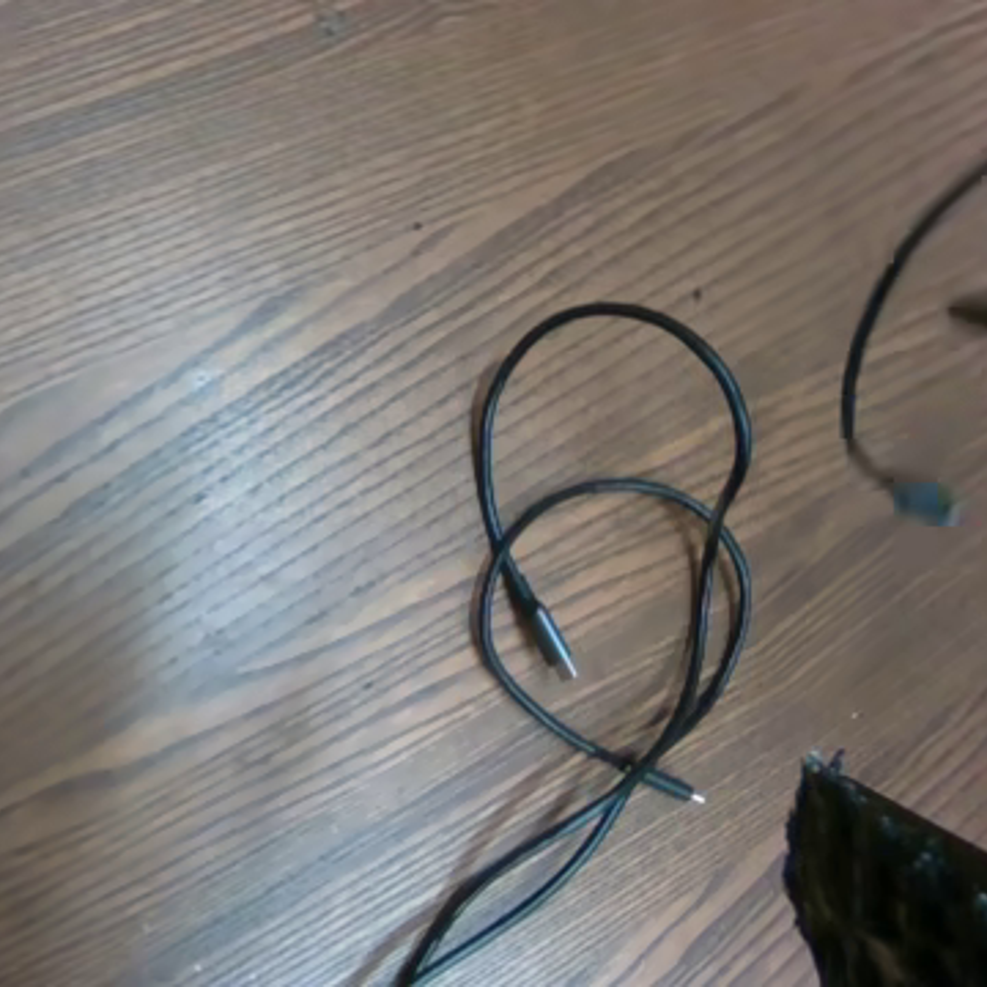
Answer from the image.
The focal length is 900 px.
1. If you want to line up with the small plug seen at (925, 503), is it a left or a right move?
Right!
2. How much does the wrist need to advance for the fingertips to be even with the small plug seen at (925, 503), in centimetres?
About 29.4 centimeters along the axis.
